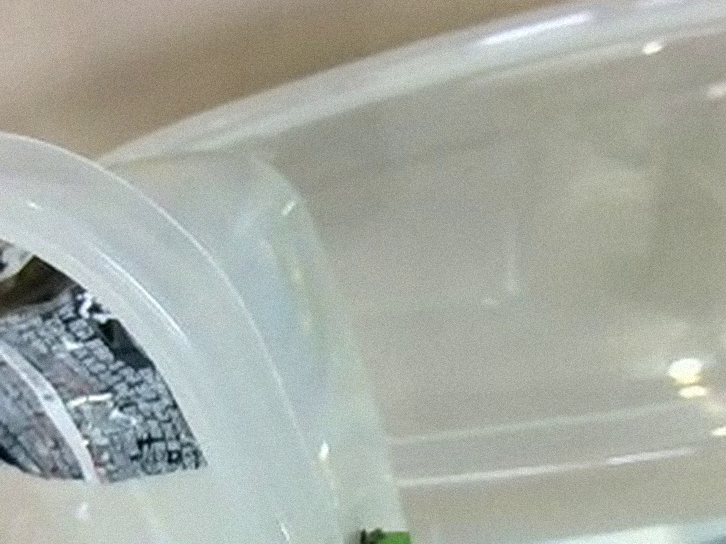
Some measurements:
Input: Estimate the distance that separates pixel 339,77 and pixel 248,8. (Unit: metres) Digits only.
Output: 0.041
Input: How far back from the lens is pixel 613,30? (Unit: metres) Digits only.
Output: 0.282
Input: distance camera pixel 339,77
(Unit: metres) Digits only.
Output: 0.309
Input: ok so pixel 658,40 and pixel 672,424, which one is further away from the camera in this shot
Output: pixel 672,424
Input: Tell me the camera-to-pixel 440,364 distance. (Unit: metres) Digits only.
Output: 0.347
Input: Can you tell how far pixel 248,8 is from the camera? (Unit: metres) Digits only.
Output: 0.306
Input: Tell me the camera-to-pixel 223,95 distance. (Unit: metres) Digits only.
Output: 0.321
